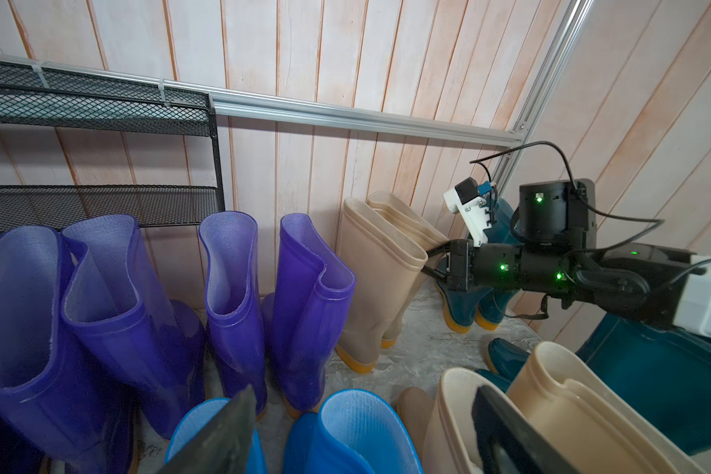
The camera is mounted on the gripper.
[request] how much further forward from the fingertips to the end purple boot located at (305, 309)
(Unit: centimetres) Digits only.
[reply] 17.4
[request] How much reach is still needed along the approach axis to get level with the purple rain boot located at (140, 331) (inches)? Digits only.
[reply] 4.0
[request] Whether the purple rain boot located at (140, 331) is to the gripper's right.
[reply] No
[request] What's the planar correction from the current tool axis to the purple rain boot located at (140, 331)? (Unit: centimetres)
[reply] left by 18.0, then down by 6.7
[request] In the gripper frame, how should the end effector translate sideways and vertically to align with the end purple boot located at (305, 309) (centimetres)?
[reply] left by 6.5, then down by 10.5
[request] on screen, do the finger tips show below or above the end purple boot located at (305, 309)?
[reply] Below
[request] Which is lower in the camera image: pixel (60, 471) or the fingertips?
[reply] Pixel (60, 471)
